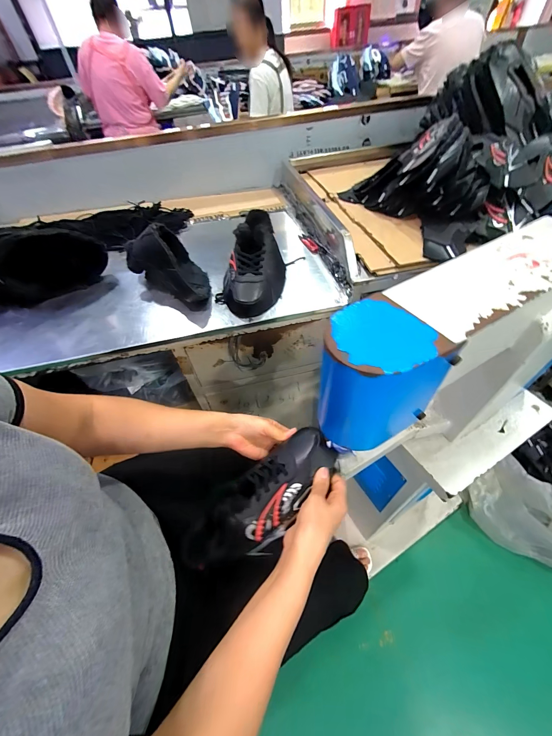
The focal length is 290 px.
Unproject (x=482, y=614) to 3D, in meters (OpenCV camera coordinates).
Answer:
(0.576, 0.686, 0.806)

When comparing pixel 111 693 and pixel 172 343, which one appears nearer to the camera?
pixel 111 693

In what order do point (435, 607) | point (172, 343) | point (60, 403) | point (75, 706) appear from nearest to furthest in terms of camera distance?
point (75, 706), point (60, 403), point (172, 343), point (435, 607)

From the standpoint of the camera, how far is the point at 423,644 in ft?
2.602

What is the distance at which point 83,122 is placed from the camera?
76.98 inches

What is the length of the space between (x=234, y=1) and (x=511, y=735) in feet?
8.726

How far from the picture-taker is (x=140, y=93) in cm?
165.5

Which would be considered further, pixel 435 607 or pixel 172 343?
pixel 435 607

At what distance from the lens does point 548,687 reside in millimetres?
708

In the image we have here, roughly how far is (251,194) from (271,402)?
26.06 inches

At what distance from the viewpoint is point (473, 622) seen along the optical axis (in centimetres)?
79.9

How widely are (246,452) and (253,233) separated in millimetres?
414

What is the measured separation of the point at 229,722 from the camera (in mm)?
240

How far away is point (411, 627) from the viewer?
32.13 inches

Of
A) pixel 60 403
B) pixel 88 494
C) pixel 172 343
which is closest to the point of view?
pixel 88 494

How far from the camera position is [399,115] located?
3.022 feet

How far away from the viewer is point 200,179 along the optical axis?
0.974 m

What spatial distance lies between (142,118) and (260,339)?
1.982 m

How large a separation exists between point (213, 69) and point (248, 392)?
2.497 m

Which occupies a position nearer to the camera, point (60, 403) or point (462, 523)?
point (60, 403)

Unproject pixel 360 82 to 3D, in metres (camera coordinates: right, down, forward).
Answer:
(0.595, -2.017, 2.041)

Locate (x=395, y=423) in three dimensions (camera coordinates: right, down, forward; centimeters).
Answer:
(13.8, 6.4, 33.3)

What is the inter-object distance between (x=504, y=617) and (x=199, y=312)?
1133 mm
